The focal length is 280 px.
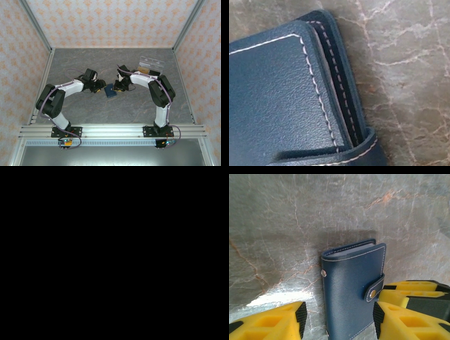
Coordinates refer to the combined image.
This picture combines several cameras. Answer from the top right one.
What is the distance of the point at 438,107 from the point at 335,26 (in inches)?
1.59

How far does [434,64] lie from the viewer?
3.09 inches

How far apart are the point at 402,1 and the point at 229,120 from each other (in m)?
0.074

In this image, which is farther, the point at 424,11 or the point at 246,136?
the point at 246,136

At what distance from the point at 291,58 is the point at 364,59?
2.3 cm

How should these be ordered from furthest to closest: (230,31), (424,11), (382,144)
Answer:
(230,31) → (382,144) → (424,11)

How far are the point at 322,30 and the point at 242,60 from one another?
0.095ft

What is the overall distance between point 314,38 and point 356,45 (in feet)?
0.054

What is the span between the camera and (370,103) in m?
0.095

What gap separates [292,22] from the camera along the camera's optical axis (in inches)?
3.28

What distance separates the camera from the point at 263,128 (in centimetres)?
9.9

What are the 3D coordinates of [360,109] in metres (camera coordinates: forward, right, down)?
(0.091, 0.007, 0.009)

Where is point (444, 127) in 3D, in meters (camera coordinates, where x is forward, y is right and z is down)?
(0.081, 0.032, 0.013)

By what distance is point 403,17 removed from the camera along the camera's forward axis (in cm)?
8.0

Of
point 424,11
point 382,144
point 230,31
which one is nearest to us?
point 424,11

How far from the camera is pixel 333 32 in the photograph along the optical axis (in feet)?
0.287

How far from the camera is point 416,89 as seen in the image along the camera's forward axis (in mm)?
84

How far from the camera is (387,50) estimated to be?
0.282ft

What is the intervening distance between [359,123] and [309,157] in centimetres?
2.0

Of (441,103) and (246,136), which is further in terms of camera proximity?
(246,136)

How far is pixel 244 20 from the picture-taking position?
0.120 meters

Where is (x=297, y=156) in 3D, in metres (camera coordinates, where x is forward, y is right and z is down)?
(0.095, -0.014, 0.025)
